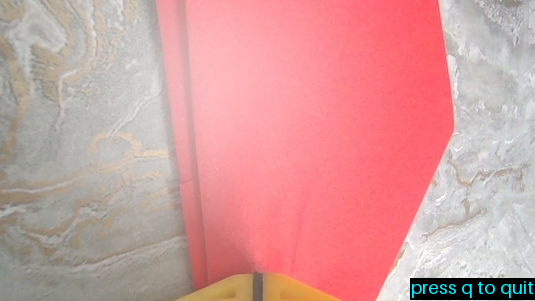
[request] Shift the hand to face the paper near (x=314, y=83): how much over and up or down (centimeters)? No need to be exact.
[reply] right by 1 centimetre, then up by 5 centimetres
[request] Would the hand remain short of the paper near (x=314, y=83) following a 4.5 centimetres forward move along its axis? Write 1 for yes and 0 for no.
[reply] 0
